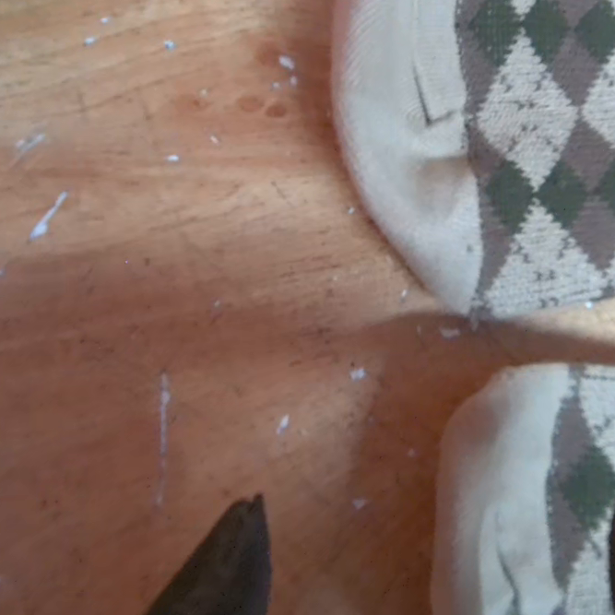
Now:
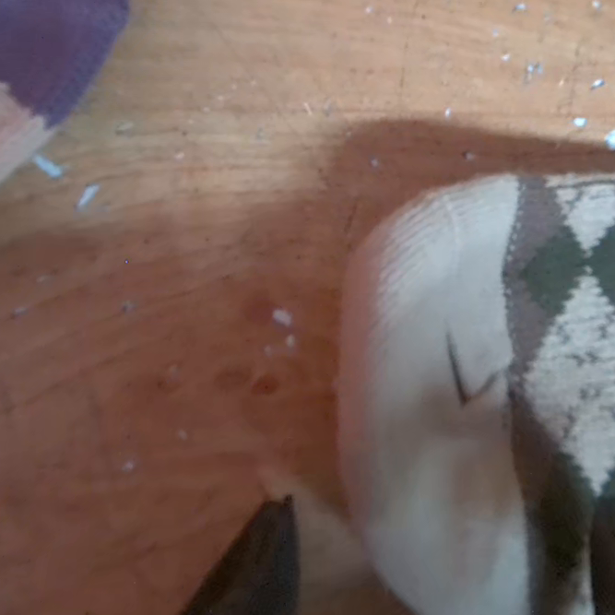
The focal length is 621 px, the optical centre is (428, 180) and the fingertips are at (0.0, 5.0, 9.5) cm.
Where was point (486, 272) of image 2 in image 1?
[441, 22]
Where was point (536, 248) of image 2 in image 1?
[479, 4]
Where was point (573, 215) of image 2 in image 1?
out of view
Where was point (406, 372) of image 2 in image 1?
[382, 85]
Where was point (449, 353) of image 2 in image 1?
[415, 84]
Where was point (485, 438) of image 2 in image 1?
[446, 148]
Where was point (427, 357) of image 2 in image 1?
[398, 78]
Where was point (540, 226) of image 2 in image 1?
out of view
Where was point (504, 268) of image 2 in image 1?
[455, 20]
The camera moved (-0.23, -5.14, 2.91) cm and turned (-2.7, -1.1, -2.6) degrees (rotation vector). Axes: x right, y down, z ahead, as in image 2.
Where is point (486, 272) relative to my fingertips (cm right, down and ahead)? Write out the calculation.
In image 1: (441, 22)
Lens distortion: small
Without the rotation = (441, 22) rotated by (2.7, 1.1, 2.6) degrees = (461, -9)
Shift in y = -9 − 272 = -281 px
Pixels from centre = -9 − 180 = -189 px
Depth = (focal length × move down − pixels from centre × move ahead) / shift = (621 × (-5.14) − (-189) × 2.91) / (-281) = (-3191.94 − (-549.99)) / (-281) = -2641.95 / (-281) = 9.4 cm
Right of the camera = (x − centre x) × depth / focal length = (486 − 428) × 9.4 / 621 = 0.9 cm
Down from the camera = (y − centre y) × depth / focal length = (272 − 180) × 9.4 / 621 = 1.4 cm
From the fingertips = (right, down, depth) − fingertips = (0.9, 1.4, 9.4) − (0.0, 5.0, 9.5) = (0.9, -3.6, -0.1) cm
Between the fingers? no
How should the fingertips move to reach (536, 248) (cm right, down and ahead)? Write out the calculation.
In image 1: (479, 4)
Lens distortion: small
Without the rotation = (479, 4) rotated by (2.7, 1.1, 2.6) degrees = (501, -26)
Shift in y = -26 − 248 = -274 px
Pixels from centre = -26 − 180 = -206 px
Depth = (focal length × move down − pixels from centre × move ahead) / shift = (621 × (-5.14) − (-206) × 2.91) / (-274) = (-3191.94 − (-599.46)) / (-274) = -2592.48 / (-274) = 9.5 cm
Right of the camera = (x − centre x) × depth / focal length = (536 − 428) × 9.5 / 621 = 1.7 cm
Down from the camera = (y − centre y) × depth / focal length = (248 − 180) × 9.5 / 621 = 1.0 cm
From the fingertips = (right, down, depth) − fingertips = (1.7, 1.0, 9.5) − (0.0, 5.0, 9.5) = (1.7, -4.0, 0.0) cm
Between the fingers? no
